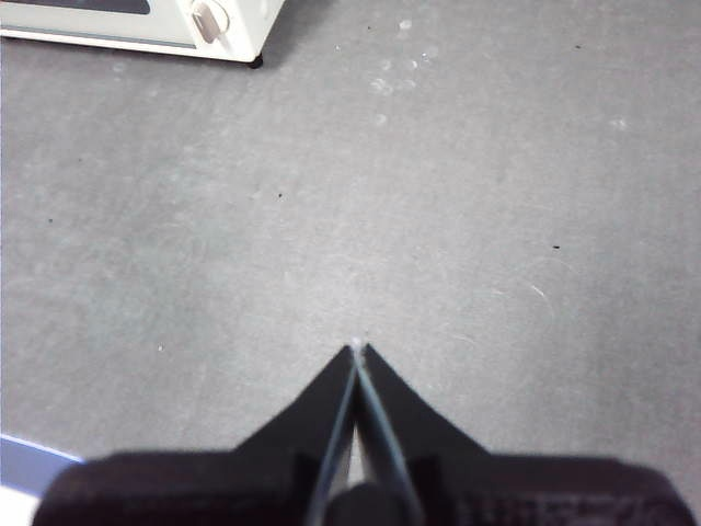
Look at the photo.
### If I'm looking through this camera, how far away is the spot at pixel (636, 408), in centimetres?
approximately 35 cm

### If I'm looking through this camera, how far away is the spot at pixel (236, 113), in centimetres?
approximately 51 cm

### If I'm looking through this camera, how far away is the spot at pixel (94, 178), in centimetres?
approximately 48 cm

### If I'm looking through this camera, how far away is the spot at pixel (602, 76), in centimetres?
approximately 49 cm

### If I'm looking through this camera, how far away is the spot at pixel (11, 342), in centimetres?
approximately 41 cm

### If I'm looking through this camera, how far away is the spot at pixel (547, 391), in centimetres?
approximately 36 cm

